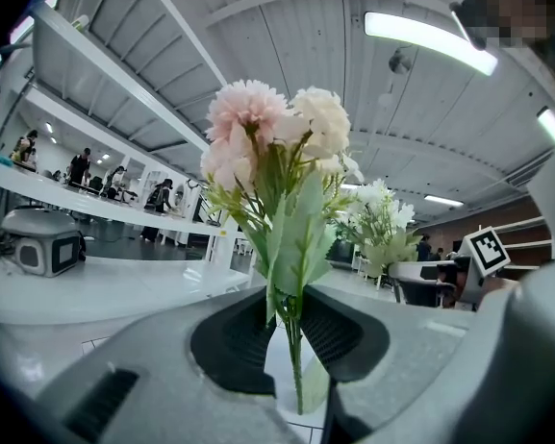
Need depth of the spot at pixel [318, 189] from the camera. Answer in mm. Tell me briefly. The spot at pixel [318, 189] has a depth from the camera of 85 millimetres.
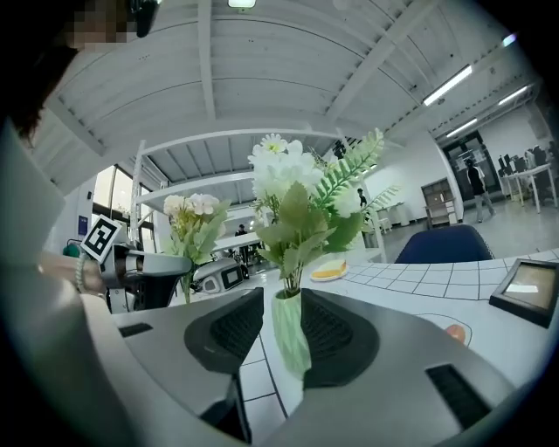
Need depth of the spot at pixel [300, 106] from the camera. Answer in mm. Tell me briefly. The spot at pixel [300, 106] has a depth from the camera of 1715 millimetres.
